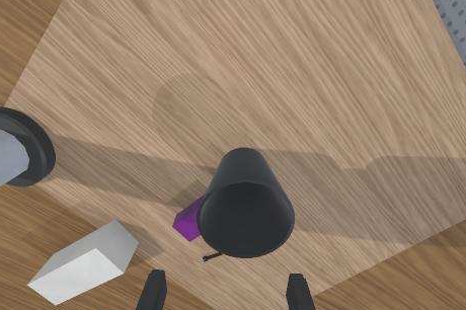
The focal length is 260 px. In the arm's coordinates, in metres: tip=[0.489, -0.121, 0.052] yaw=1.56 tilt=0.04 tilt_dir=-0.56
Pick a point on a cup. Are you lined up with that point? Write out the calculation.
Cup: at (245, 208)
Where the gripper would land: (231, 175)
Gap right in the image ≈ 0.017 m
Gap up in the image ≈ -0.062 m
Image right, in the arm's axes = (cos(yaw), sin(yaw)) = (cos(1.56), sin(1.56)) = (0.011, 1.000)
Image up, in the arm's axes = (-sin(yaw), cos(yaw)) = (-1.000, 0.011)
Move = gap right * image right + gap up * image up = 0.017 * (0.011, 1.000) + (-0.062) * (-1.000, 0.011) = (0.062, 0.016) m
New position = tip + move = (0.489, -0.121) + (0.062, 0.016) = (0.551, -0.105) m
Distance to move = sqrt(0.062^2 + 0.016^2) = 0.064 m
Lined up (within 0.02 m)? 0.064 >= 0.02, so no
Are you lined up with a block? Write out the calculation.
Block: at (188, 221)
Where the gripper would land: (231, 175)
Gap right in the image ≈ -0.050 m
Gap up in the image ≈ -0.089 m
Image right, in the arm's axes = (cos(yaw), sin(yaw)) = (cos(1.56), sin(1.56)) = (0.011, 1.000)
Image up, in the arm's axes = (-sin(yaw), cos(yaw)) = (-1.000, 0.011)
Move = gap right * image right + gap up * image up = -0.050 * (0.011, 1.000) + (-0.089) * (-1.000, 0.011) = (0.088, -0.051) m
New position = tip + move = (0.489, -0.121) + (0.088, -0.051) = (0.577, -0.172) m
Distance to move = sqrt(0.088^2 + (-0.051)^2) = 0.102 m
Lined up (within 0.02 m)? 0.102 >= 0.02, so no
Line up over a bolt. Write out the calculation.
Bolt: at (211, 256)
Where the gripper would land: (231, 175)
Gap right in the image ≈ -0.026 m
Gap up in the image ≈ -0.166 m
Image right, in the arm's axes = (cos(yaw), sin(yaw)) = (cos(1.56), sin(1.56)) = (0.011, 1.000)
Image up, in the arm's axes = (-sin(yaw), cos(yaw)) = (-1.000, 0.011)
Move = gap right * image right + gap up * image up = -0.026 * (0.011, 1.000) + (-0.166) * (-1.000, 0.011) = (0.166, -0.028) m
New position = tip + move = (0.489, -0.121) + (0.166, -0.028) = (0.655, -0.149) m
Distance to move = sqrt(0.166^2 + (-0.028)^2) = 0.168 m
Lined up to begin with (within 0.02 m)? 0.168 >= 0.02, so no
